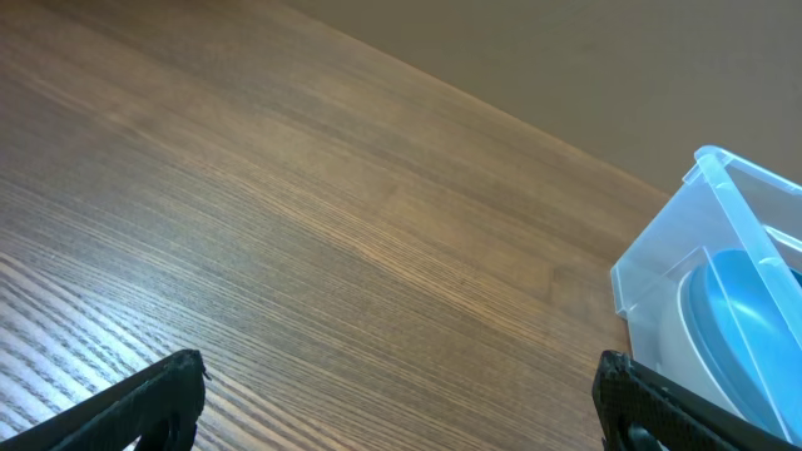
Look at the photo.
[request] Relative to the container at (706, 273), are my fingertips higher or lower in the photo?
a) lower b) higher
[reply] a
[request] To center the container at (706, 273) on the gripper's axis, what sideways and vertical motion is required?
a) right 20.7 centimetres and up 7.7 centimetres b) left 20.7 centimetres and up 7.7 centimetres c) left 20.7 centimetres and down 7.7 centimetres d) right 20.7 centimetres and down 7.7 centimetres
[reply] d
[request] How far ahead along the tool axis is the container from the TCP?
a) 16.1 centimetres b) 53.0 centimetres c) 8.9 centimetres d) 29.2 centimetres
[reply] a
